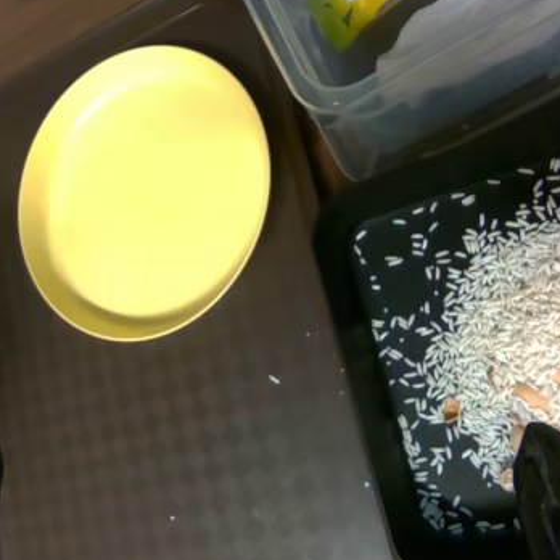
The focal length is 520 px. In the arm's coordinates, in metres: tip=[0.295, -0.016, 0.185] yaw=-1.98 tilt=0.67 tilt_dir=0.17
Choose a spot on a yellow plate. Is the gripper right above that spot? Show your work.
Yellow plate: at (147, 182)
Where the gripper would land: (398, 384)
Gap right in the image ≈ -0.153 m
Gap up in the image ≈ 0.122 m
Image right, in the arm's axes = (cos(yaw), sin(yaw)) = (cos(-1.98), sin(-1.98)) = (-0.398, -0.917)
Image up, in the arm's axes = (-sin(yaw), cos(yaw)) = (0.917, -0.398)
Move = gap right × image right + gap up × image up = -0.153 × (-0.398, -0.917) + 0.122 × (0.917, -0.398) = (0.173, 0.092) m
Target = tip + move = (0.295, -0.016) + (0.173, 0.092) = (0.468, 0.076) m
Distance to move = √(0.173² + 0.092²) = 0.196 m
Lined up (within 0.02 m)? 0.196 ≥ 0.02, so no
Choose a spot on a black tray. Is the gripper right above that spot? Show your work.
Black tray: at (378, 197)
Where the gripper would land: (398, 384)
Gap right in the image ≈ -0.008 m
Gap up in the image ≈ 0.098 m
Image right, in the arm's axes = (cos(yaw), sin(yaw)) = (cos(-1.98), sin(-1.98)) = (-0.398, -0.917)
Image up, in the arm's axes = (-sin(yaw), cos(yaw)) = (0.917, -0.398)
Move = gap right × image right + gap up × image up = -0.008 × (-0.398, -0.917) + 0.098 × (0.917, -0.398) = (0.093, -0.032) m
Target = tip + move = (0.295, -0.016) + (0.093, -0.032) = (0.388, -0.048) m
Distance to move = √(0.093² + (-0.032)²) = 0.098 m
Lined up (within 0.02 m)? 0.098 ≥ 0.02, so no
